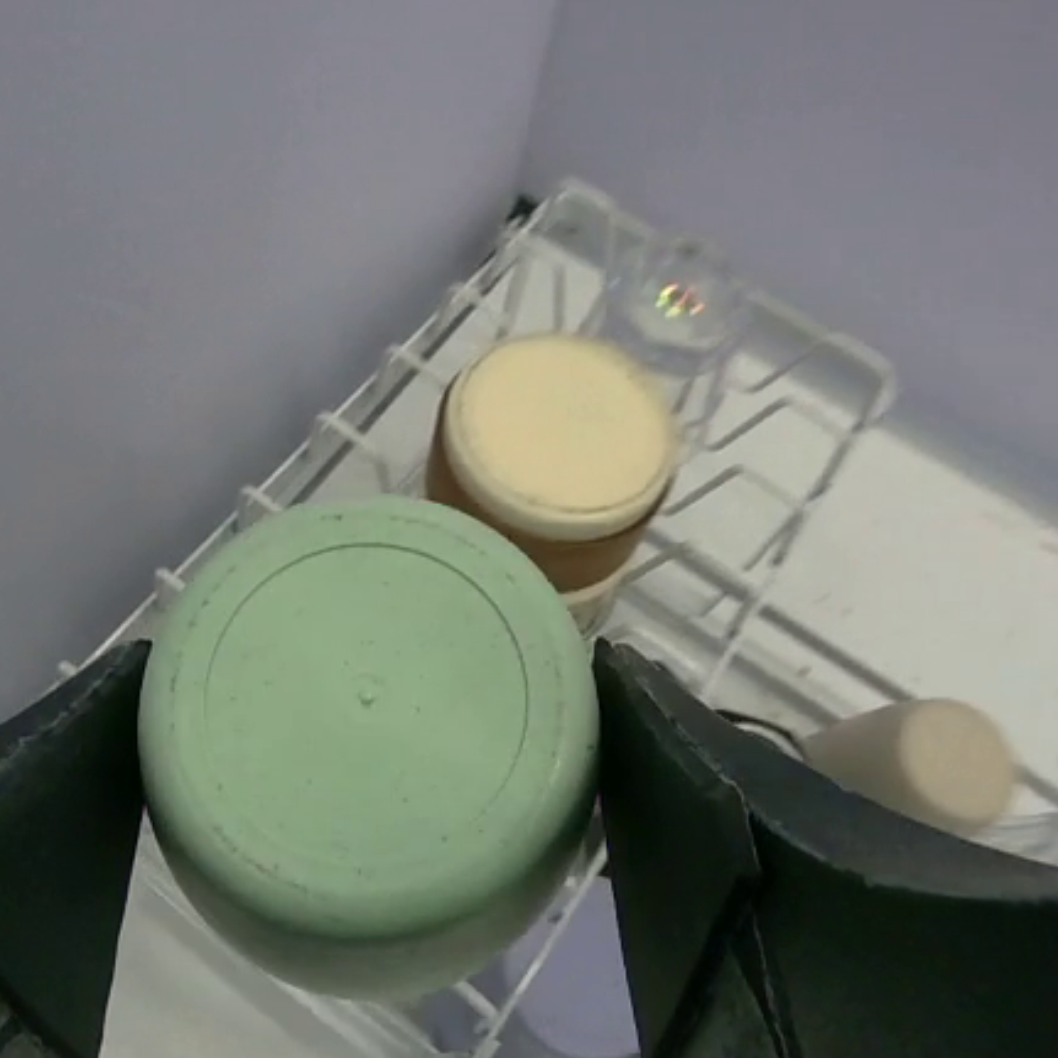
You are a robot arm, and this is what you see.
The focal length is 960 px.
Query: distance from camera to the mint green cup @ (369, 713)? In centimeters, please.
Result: 11.5 cm
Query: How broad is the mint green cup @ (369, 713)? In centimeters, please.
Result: 5.5 cm
